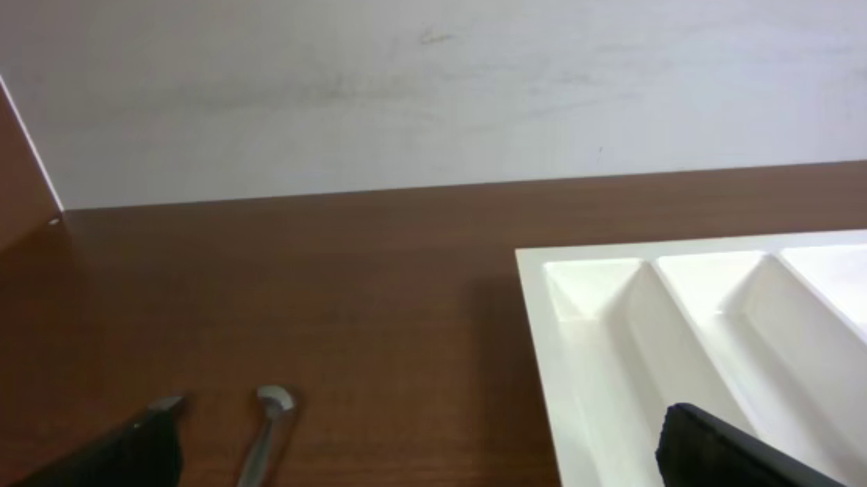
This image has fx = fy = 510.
L/R offset to the metal spoon	96 millimeters to the left
range to the metal spoon	333 millimeters
